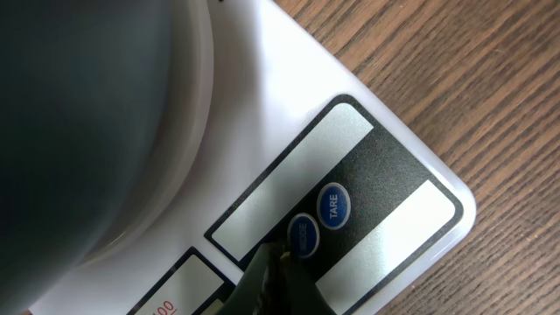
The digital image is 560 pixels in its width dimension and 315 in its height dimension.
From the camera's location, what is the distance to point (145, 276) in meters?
0.104

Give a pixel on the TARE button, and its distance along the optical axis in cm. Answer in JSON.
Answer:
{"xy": [333, 206], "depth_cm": 9.4}

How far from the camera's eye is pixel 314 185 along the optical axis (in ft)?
0.308

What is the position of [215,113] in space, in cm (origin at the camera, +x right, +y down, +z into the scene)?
(-2.2, -1.5, 9.5)

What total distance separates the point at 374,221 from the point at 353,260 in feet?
0.050

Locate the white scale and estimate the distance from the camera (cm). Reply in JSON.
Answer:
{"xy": [384, 114], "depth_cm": 8.9}

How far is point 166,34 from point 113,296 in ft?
0.318

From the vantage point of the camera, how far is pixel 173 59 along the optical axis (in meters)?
0.090

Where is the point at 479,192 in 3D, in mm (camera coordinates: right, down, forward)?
(72, 12, 102)

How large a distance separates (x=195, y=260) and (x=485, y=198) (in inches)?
4.22

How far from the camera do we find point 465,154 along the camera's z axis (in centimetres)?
10.3

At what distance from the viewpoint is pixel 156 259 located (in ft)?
0.338

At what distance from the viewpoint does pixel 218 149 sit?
0.096m

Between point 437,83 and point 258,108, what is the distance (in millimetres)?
67

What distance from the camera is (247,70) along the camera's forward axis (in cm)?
9.3

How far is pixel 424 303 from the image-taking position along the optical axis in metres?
0.108
